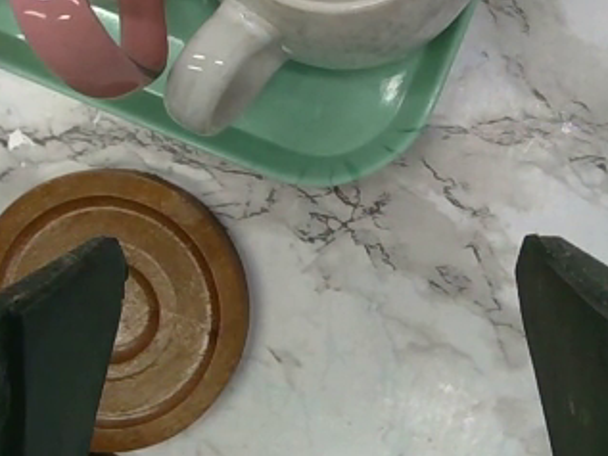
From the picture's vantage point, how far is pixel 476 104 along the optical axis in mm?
281

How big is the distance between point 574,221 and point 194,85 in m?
0.155

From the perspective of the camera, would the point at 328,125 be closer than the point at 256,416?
Yes

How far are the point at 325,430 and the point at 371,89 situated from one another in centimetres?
13.4

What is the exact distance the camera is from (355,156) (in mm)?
281

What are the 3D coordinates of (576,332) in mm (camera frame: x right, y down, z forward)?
(41, 16, 112)

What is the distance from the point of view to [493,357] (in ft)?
0.958

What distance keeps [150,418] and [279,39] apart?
6.45 inches

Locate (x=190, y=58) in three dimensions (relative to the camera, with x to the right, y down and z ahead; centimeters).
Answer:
(-3.1, -4.7, 20.9)

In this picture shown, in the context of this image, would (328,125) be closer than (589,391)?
No

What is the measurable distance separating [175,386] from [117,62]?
0.150 meters

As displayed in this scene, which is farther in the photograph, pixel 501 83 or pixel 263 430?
pixel 263 430

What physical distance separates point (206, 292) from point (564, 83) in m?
0.157

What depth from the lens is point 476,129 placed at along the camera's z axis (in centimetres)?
28.2

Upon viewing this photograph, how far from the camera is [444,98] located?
282 millimetres

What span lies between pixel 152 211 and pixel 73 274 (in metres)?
0.170

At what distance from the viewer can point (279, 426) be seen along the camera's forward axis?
30.6cm

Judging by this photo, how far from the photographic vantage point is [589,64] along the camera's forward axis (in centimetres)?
27.4

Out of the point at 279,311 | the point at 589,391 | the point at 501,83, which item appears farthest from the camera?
the point at 279,311

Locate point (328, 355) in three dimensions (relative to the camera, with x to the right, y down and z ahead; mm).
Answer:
(10, 49, 300)

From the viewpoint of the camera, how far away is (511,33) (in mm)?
276

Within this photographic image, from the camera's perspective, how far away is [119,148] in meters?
0.300

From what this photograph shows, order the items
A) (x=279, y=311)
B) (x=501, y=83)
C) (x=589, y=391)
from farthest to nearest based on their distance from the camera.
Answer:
(x=279, y=311) > (x=501, y=83) > (x=589, y=391)
